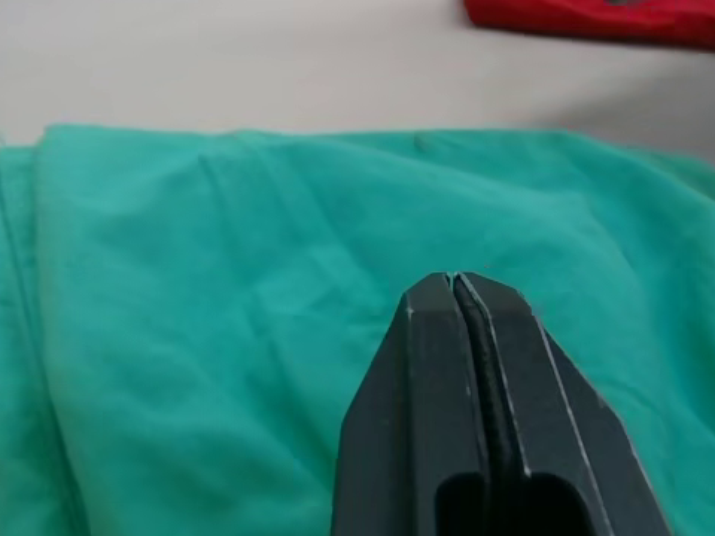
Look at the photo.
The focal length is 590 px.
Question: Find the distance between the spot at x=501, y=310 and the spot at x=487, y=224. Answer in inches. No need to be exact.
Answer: 3 inches

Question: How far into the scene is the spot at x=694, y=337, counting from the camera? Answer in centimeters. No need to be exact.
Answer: 13 centimeters

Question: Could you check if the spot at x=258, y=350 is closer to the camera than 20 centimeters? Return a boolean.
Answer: true

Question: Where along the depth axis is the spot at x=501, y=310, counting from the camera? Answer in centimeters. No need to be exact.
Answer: 8 centimeters

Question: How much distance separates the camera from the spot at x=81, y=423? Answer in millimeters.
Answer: 100 millimeters

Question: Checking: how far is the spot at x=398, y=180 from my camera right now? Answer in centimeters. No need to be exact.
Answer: 16 centimeters

